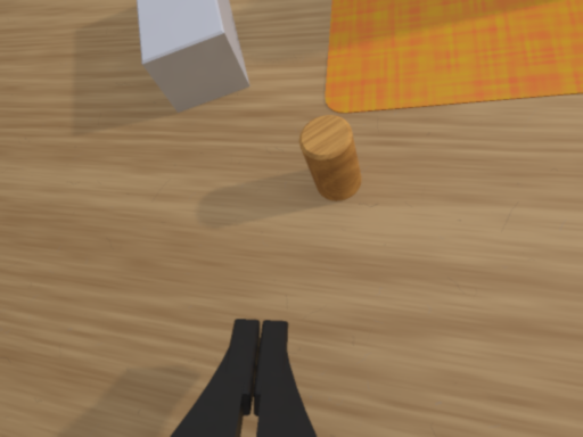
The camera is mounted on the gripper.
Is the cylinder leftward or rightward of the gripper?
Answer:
right
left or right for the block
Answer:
left
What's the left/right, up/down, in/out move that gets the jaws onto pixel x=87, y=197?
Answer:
left by 0.106 meters, then up by 0.003 meters, then forward by 0.101 meters
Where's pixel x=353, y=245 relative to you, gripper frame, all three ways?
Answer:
right by 0.037 meters, then up by 0.006 meters, then forward by 0.049 meters
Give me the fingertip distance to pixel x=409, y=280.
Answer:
~0.067 meters
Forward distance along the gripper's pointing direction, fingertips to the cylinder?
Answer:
~0.046 meters
